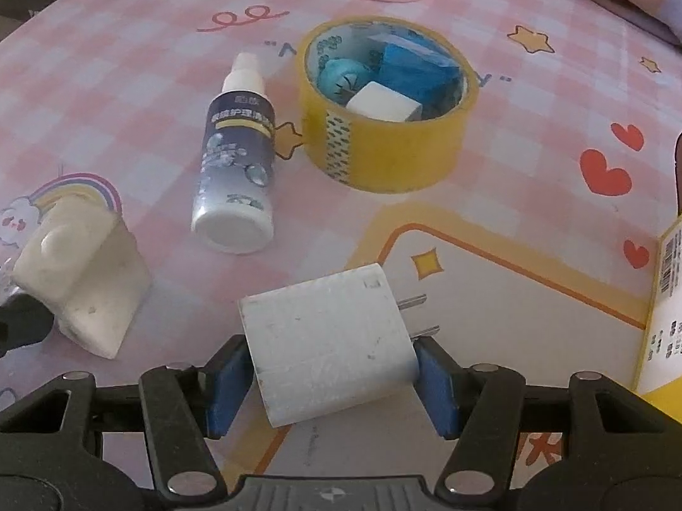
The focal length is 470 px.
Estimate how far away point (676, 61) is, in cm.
30.6
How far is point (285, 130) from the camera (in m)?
0.243
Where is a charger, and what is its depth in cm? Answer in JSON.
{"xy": [329, 341], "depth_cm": 12.9}
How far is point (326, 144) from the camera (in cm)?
21.0
